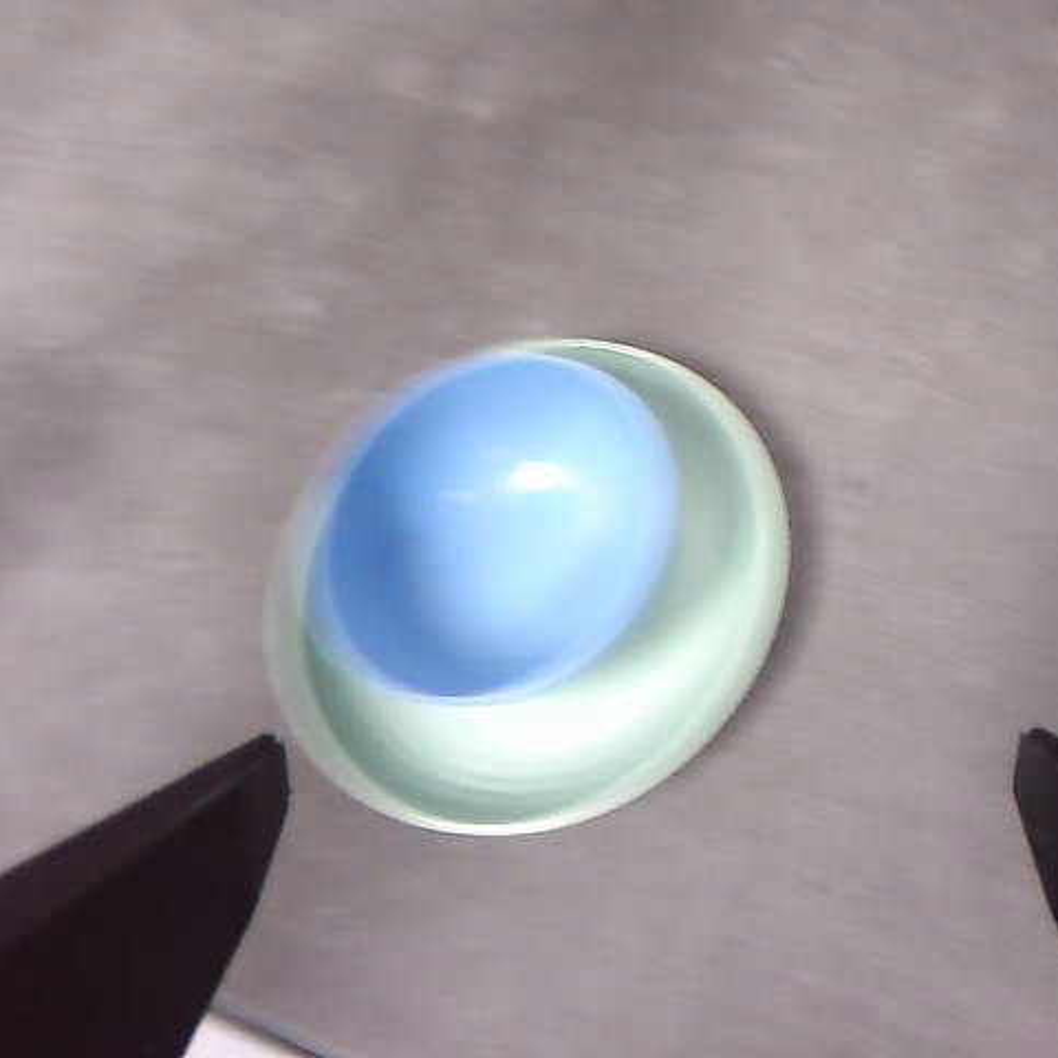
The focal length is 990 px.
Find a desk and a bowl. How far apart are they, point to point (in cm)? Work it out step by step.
Desk: at (986, 265), depth ≈ 40.8 cm
Bowl: at (503, 527), depth ≈ 41.4 cm
Difference in the image plane ≈ 22.6 cm
Depth difference = 41.4 - 40.8 = 0.6 cm
Distance = sqrt(difference in the image plane^2 + depth difference^2) = sqrt(22.6^2 + 0.6^2) = 22.6 cm
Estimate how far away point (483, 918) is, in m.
0.359
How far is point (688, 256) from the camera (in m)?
0.448
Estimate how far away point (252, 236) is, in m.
0.524
